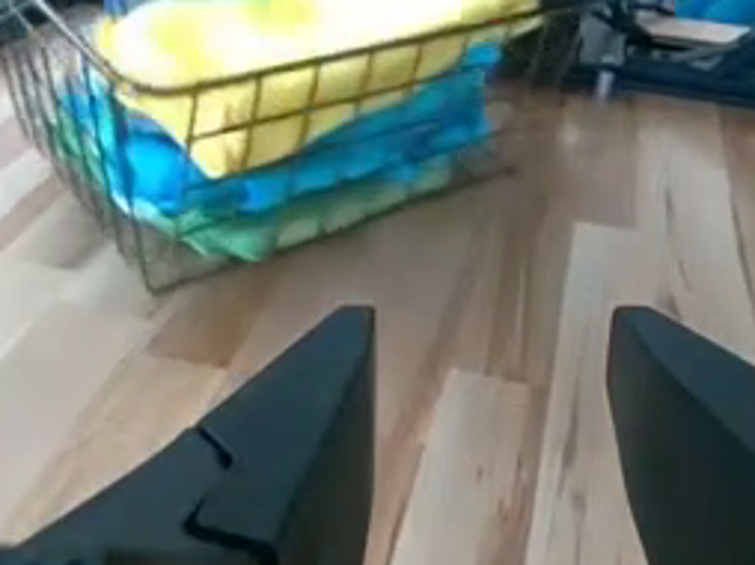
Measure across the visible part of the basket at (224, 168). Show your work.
Actual span ≈ 28.3 cm
Edge pixels: (29, 137), (516, 157)
Apparent span = sqrt((516 - 29)^2 + (157 - 137)^2) = 487 px
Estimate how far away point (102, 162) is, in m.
0.460
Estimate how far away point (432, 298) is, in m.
0.454
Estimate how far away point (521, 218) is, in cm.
52.8
